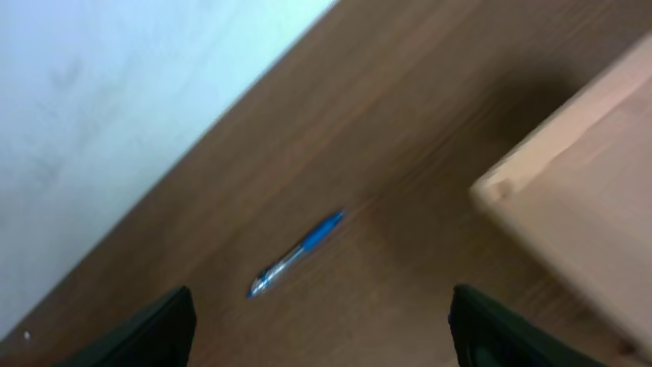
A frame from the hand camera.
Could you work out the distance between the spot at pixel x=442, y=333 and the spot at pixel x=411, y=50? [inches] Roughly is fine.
11 in
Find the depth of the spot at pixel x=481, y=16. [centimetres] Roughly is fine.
34 cm
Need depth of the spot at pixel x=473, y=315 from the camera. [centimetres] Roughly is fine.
8 cm
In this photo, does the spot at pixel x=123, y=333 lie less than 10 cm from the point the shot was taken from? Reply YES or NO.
YES
